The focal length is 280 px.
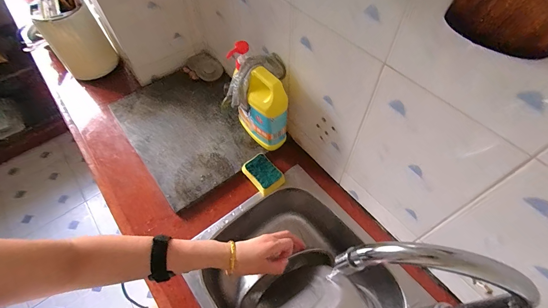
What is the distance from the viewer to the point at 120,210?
2.166 feet

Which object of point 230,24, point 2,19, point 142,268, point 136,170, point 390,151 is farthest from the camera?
point 2,19

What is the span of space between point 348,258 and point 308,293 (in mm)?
135

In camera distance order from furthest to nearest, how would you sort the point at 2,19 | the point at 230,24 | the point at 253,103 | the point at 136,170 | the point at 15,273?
the point at 2,19 > the point at 230,24 > the point at 136,170 > the point at 253,103 > the point at 15,273

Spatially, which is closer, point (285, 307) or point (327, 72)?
point (285, 307)

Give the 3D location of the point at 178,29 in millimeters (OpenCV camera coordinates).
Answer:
(-290, -381, 852)

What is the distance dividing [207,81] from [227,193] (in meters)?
0.379

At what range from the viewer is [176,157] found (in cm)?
72.3

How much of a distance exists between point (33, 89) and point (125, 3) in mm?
1231

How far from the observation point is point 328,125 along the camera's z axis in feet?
1.944

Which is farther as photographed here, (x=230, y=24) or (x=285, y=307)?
(x=230, y=24)

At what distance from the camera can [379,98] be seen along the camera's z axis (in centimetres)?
43.2

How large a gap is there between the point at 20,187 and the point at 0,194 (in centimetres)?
9.0

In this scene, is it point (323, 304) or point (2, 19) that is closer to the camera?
point (323, 304)

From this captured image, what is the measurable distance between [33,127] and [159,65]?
3.931 ft

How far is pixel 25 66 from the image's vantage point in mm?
1440

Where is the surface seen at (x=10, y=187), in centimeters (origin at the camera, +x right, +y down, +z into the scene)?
(-141.3, 18.2, 150.4)

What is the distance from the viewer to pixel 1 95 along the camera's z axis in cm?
146.4

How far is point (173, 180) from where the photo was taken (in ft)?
2.248

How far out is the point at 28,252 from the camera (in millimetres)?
323

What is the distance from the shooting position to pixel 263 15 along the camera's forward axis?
1.921ft

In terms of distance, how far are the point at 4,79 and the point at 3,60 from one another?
0.096 meters

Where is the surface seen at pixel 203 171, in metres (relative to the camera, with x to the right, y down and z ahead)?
(-0.175, 0.044, 0.699)
